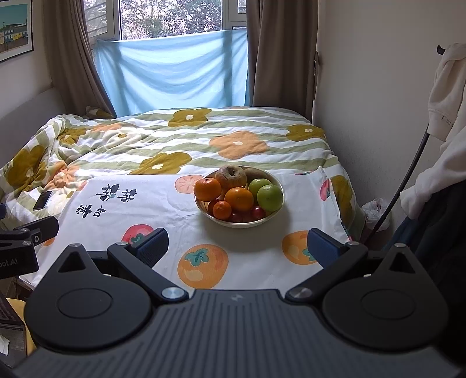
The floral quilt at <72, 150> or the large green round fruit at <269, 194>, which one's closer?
The large green round fruit is closer.
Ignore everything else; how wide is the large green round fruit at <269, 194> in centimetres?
It's about 5.1 cm across.
